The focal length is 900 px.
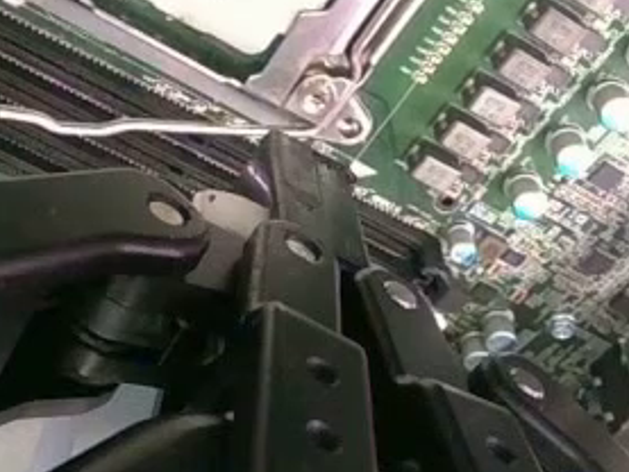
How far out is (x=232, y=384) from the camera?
0.311ft

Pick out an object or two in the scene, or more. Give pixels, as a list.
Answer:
- thin wire lever (116, 125)

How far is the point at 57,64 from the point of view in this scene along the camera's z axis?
0.201 meters

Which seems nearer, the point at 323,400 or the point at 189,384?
the point at 323,400

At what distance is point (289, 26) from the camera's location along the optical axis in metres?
0.192

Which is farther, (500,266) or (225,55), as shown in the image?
(500,266)

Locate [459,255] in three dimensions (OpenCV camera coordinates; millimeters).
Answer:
(35, 5, 226)

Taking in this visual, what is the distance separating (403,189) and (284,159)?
0.079 metres

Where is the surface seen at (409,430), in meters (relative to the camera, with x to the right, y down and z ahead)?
(0.011, 0.022, 0.105)

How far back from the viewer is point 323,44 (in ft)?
0.637

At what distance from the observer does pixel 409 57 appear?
0.204 meters

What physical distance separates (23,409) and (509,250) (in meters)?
0.157

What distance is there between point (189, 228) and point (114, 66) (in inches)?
3.98

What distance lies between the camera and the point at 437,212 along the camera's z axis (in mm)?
230

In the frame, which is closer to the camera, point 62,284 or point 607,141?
point 62,284

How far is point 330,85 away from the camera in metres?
0.201

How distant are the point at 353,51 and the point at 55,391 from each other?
0.374 ft

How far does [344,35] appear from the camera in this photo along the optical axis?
194 millimetres
